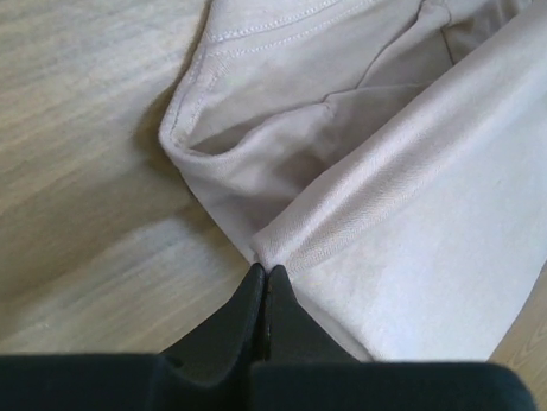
Q1. The surface at <119, 146> or the surface at <510, 42>: which one is farther away from the camera?
A1. surface at <510, 42>

Q2. Camera distance of the surface at <439, 97>? [millimeters] A rough figure will do. Digits only.
A2. 196

Q3. How far back from the lens is the surface at <91, 172>? [millimeters] A rough figure will do. Digits only.
A3. 166

Q4. What's the distance from my viewpoint to the surface at <146, 343>? [millimeters] A rough figure will do. Digits only.
A4. 189

